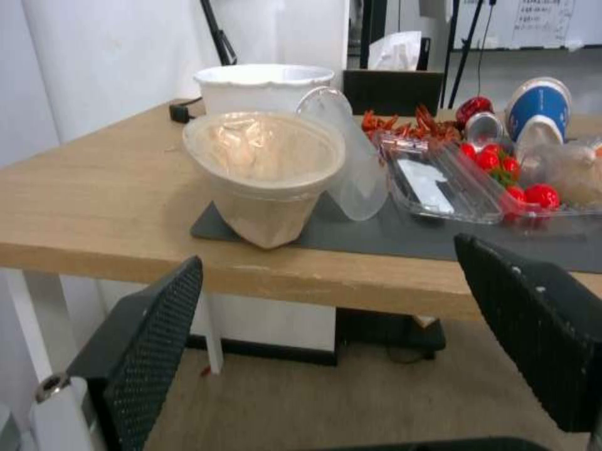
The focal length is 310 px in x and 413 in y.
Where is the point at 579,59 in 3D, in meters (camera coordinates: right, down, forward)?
(2.228, -1.059, 2.442)

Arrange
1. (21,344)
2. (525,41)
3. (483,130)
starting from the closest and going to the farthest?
(483,130) < (21,344) < (525,41)

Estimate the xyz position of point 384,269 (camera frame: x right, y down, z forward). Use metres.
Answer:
(0.068, 0.022, 0.250)

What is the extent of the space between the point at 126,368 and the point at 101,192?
0.359m

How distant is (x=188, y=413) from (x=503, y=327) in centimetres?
107.6

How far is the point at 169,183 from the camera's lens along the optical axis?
38.8 cm

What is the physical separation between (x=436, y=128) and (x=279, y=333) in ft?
2.617

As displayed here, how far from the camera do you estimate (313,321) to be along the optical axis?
1075 mm

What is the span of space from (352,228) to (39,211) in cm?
33.4

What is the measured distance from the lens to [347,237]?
0.287m

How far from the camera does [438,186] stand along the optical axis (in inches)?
13.54

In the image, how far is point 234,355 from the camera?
45.64 inches

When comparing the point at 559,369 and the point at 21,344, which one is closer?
the point at 559,369

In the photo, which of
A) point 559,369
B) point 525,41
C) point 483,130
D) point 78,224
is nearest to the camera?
point 559,369

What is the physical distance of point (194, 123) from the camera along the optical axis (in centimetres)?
31.5

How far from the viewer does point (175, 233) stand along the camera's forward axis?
0.291m

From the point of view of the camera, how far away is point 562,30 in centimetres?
218.5

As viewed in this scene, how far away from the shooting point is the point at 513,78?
8.364ft

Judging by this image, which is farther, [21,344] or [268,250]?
[21,344]

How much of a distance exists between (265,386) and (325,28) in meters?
0.857

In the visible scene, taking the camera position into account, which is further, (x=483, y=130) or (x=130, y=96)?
(x=130, y=96)

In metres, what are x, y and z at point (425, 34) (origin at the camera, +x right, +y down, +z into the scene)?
(0.978, -1.189, 2.404)

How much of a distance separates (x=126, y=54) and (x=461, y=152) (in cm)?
87.4
